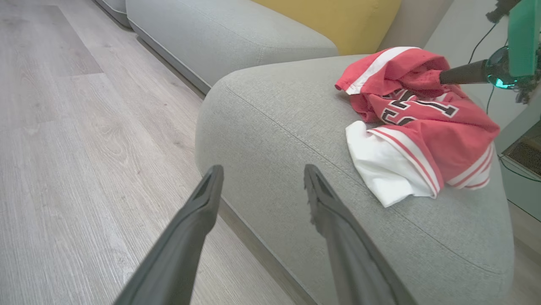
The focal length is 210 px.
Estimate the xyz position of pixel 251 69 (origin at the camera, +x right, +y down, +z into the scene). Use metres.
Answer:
(-0.036, -0.159, 0.434)

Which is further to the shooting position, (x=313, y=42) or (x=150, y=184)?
(x=313, y=42)

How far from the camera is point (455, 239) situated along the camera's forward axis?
0.234 m

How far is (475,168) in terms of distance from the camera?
0.225m

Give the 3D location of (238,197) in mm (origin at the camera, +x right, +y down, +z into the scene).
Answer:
(-59, 101, 403)

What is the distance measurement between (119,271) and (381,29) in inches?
51.98

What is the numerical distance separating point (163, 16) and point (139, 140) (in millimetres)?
624

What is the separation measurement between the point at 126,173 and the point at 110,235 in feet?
0.585

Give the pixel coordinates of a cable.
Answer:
[488,104]

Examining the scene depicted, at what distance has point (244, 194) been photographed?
0.386m

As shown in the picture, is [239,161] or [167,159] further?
[167,159]

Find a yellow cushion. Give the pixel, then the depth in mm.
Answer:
(338, 17), 949 mm

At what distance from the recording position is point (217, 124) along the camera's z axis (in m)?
0.390

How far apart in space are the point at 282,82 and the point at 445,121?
0.255 m

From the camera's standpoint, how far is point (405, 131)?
0.775ft

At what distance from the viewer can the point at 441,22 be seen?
1068 millimetres

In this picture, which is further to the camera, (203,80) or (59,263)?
(203,80)

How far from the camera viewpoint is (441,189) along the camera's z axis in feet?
0.864

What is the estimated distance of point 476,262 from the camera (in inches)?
8.84
